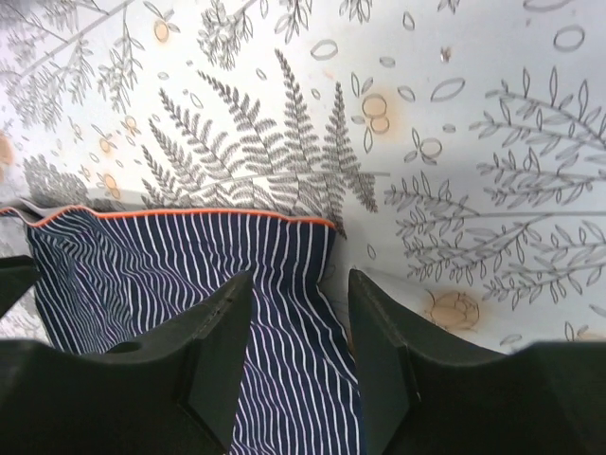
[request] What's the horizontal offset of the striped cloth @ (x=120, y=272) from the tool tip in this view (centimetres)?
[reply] 12.7 centimeters left.
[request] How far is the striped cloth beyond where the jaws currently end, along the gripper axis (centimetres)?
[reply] 6.3 centimeters.
